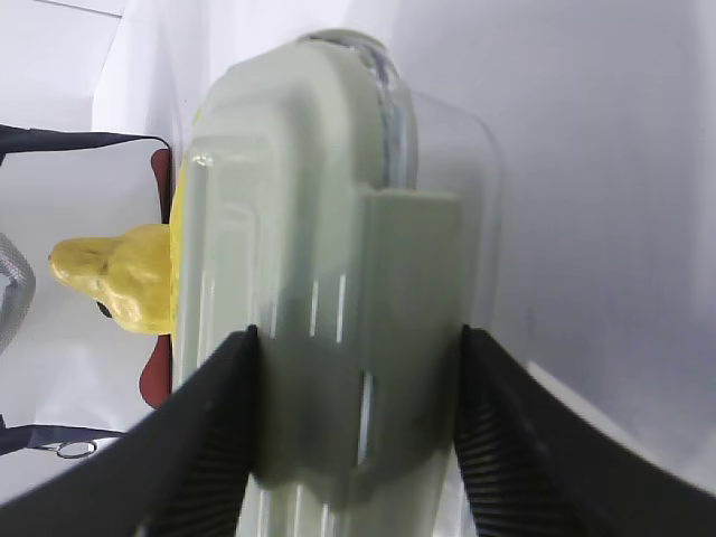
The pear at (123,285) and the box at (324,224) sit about 25 centimetres from each other.
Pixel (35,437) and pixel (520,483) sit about 43 centimetres from each other.
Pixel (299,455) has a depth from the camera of 10 centimetres.
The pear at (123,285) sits 31 centimetres from the camera.
